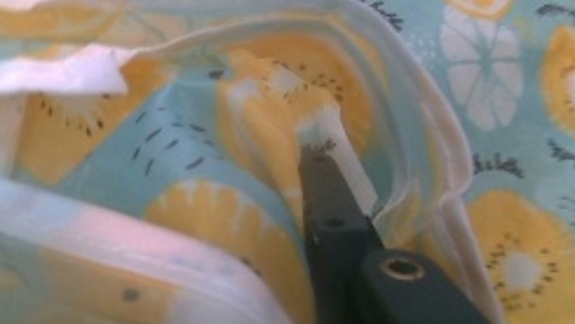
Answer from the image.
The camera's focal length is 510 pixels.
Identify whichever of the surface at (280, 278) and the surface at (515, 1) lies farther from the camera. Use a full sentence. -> Ranking the surface at (280, 278) and the surface at (515, 1) by depth, the farther comes out as the surface at (515, 1).
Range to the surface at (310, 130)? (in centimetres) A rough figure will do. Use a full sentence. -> The depth of the surface at (310, 130) is 13 cm.
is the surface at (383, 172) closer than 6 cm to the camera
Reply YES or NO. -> NO
